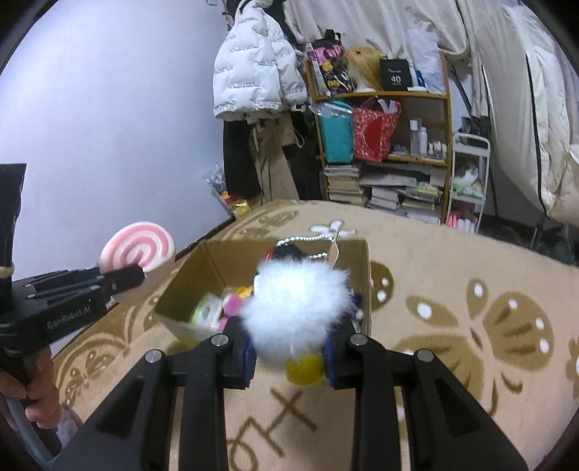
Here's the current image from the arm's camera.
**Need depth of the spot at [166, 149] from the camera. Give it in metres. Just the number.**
1.029

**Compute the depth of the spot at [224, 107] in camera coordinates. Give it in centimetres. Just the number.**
78.7

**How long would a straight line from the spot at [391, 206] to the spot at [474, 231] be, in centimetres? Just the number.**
49.9

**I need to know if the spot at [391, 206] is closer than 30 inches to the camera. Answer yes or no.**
no

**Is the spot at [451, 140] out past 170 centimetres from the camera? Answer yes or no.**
no

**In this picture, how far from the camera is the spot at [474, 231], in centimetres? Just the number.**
86.4

